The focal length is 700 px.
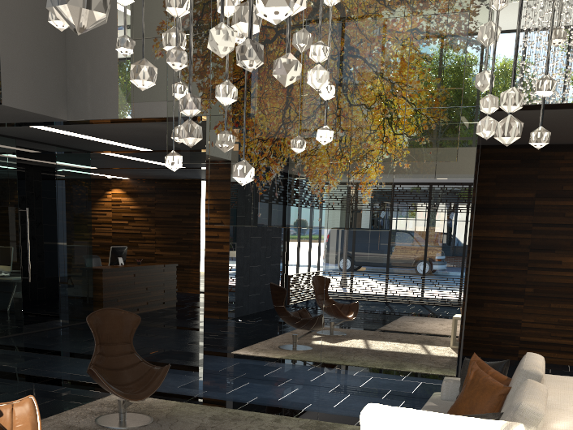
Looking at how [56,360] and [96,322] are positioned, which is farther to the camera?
[56,360]

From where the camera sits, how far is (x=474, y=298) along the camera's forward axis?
380 inches

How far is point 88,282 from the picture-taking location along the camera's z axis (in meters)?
11.7

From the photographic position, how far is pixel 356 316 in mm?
7225

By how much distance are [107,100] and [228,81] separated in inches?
280

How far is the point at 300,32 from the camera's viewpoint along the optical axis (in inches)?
66.0

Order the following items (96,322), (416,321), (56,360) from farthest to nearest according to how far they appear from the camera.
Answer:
(56,360) → (416,321) → (96,322)

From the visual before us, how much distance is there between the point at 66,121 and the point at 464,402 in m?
6.01

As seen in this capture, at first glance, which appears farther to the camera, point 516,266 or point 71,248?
point 71,248

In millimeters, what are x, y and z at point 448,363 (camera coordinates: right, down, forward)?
(1617, 1460, 6886)

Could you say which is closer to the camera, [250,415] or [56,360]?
[250,415]

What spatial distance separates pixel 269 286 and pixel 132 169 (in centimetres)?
852

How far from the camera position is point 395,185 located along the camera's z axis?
7.15m

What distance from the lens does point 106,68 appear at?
833cm

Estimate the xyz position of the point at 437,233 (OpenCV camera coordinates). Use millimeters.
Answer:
(1465, 189, 6987)

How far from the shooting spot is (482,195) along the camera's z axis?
31.8ft

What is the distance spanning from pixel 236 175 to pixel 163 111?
7.10 metres

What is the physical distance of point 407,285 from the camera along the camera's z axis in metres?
7.06

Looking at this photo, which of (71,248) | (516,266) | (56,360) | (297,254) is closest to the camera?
(297,254)

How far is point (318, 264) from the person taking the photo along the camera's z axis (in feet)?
24.2

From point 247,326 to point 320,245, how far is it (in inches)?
47.6

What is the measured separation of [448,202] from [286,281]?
5.99 ft

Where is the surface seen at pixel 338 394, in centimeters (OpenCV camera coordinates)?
(54, 181, 698)
